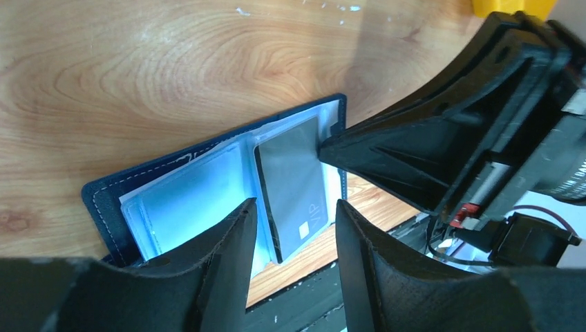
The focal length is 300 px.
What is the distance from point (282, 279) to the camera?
242 millimetres

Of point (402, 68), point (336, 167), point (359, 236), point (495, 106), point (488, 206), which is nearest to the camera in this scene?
point (359, 236)

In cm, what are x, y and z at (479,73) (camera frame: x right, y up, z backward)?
(8.1, 4.3, -13.3)

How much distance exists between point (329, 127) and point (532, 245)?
36.4 cm

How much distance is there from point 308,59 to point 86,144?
0.119 meters

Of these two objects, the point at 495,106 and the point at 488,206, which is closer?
the point at 495,106

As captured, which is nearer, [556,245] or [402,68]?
[402,68]

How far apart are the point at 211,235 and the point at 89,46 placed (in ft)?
0.267

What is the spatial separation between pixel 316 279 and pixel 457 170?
0.556ft

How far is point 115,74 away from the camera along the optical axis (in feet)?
0.375

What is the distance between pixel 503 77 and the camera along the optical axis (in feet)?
0.399

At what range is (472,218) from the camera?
16.1cm

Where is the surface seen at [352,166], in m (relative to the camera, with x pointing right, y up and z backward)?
(0.035, 0.002, -0.194)

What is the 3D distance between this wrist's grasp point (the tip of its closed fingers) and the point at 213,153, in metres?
0.049

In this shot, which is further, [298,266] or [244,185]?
[298,266]

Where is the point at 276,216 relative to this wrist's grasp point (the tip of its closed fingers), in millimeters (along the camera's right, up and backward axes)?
(-12, -12, -33)

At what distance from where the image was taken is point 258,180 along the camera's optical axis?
0.170 metres

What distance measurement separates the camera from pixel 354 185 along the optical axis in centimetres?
25.9

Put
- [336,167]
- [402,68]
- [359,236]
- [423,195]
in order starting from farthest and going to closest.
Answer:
[402,68]
[336,167]
[423,195]
[359,236]

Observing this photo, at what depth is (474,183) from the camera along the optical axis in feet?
0.488

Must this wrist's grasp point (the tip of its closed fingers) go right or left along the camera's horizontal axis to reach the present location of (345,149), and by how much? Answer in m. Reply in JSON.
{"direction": "right", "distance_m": 0.030}

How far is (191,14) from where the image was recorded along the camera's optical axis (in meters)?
0.124

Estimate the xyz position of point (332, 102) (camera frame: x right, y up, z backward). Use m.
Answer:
(0.022, 0.044, -0.198)

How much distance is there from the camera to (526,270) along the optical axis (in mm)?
33

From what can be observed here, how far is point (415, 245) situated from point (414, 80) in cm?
24.2

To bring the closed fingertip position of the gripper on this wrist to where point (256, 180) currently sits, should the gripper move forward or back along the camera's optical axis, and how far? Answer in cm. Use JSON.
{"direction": "forward", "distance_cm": 2.1}

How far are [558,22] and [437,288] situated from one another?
0.525 ft
